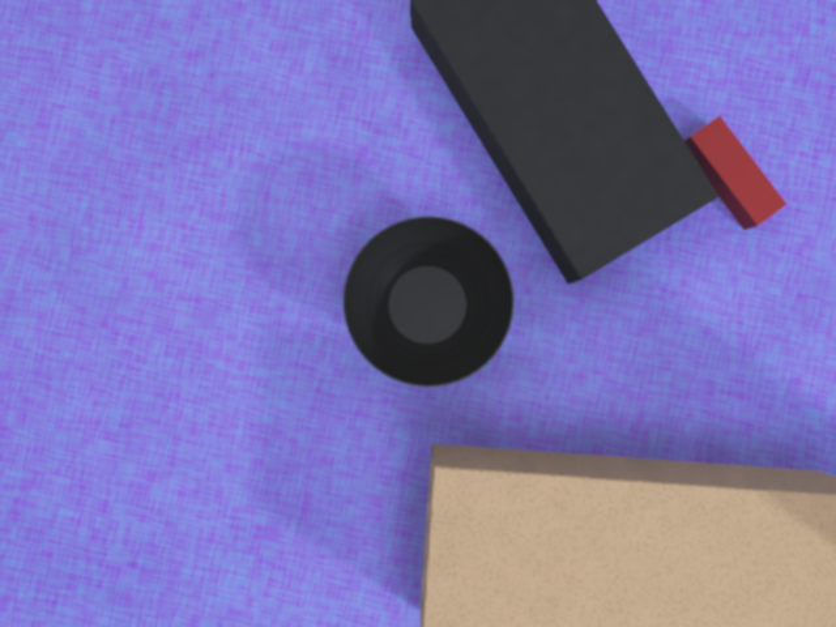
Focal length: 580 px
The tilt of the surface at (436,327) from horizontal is 0 degrees.
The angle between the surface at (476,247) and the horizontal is 68 degrees.
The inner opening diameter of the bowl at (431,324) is 9.6 cm.
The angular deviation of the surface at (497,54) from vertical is 90 degrees.
